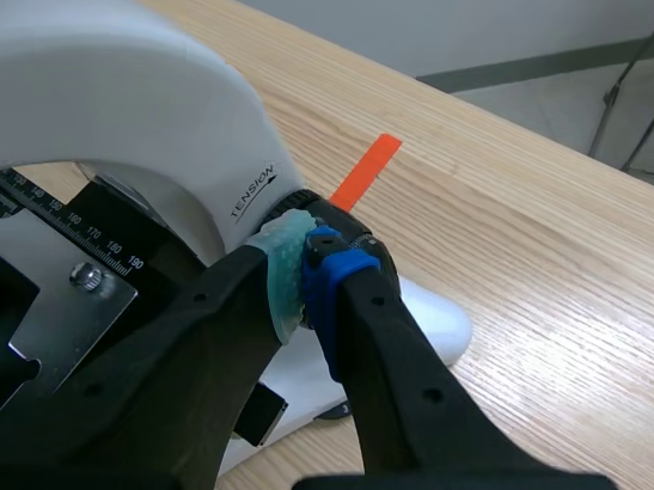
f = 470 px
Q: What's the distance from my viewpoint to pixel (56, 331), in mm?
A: 147 mm from the camera.
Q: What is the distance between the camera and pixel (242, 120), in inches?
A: Somewhere near 6.2 in.
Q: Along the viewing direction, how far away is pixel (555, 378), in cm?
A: It's 30.3 cm away.
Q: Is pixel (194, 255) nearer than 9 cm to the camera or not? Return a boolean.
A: false
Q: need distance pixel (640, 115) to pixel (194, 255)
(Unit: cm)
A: 167.4 cm
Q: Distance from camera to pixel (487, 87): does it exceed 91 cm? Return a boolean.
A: true
